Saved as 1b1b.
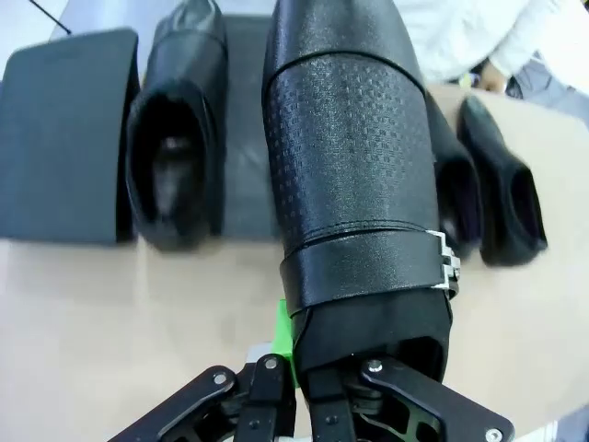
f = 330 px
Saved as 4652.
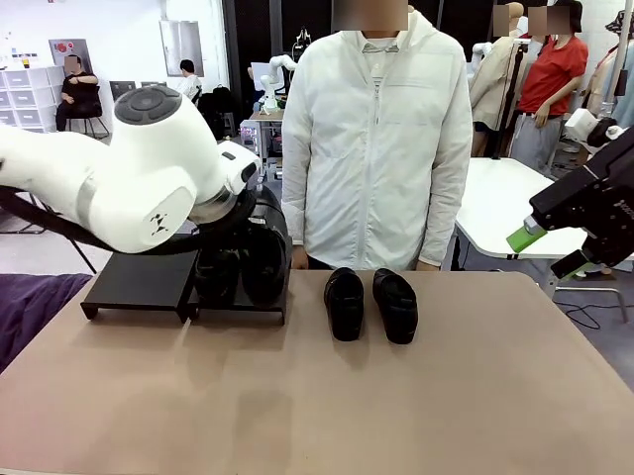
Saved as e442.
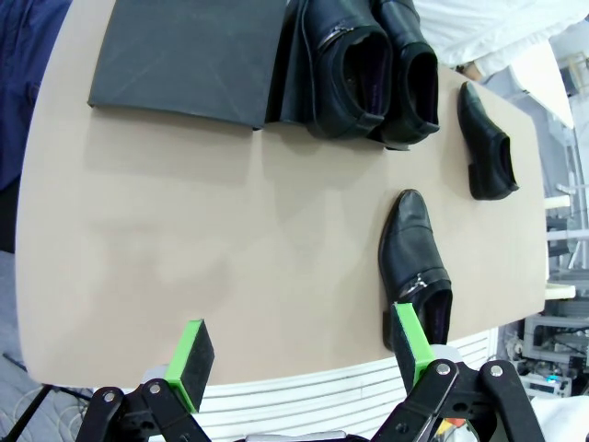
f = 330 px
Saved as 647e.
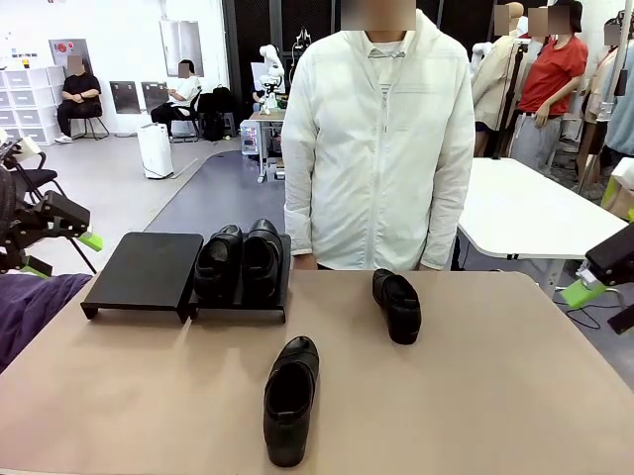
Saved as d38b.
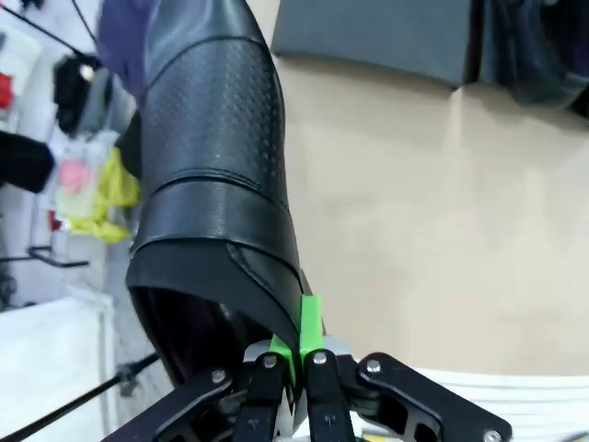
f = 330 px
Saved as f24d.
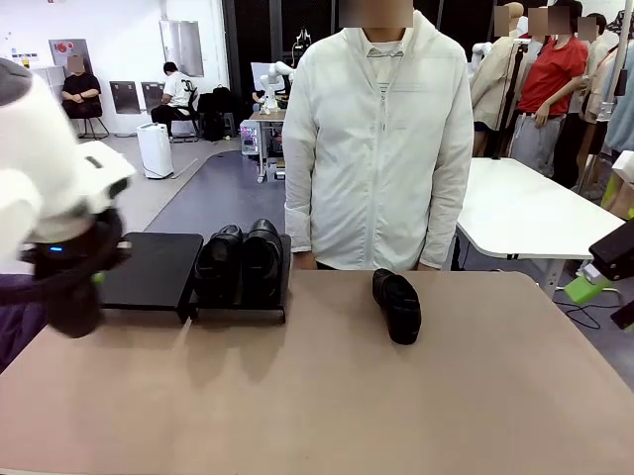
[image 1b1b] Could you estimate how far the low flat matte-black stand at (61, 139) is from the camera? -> approx. 300 mm
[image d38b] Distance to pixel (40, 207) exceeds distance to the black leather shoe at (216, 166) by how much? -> approx. 1362 mm
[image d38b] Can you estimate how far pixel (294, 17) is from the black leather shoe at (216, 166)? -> approx. 298 mm
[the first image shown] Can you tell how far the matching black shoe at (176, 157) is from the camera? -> approx. 259 mm
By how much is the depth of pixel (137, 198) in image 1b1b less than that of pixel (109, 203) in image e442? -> 132 mm
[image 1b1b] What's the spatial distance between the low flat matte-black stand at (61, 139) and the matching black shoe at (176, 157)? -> approx. 177 mm
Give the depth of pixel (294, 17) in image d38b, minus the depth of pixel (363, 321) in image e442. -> -180 mm
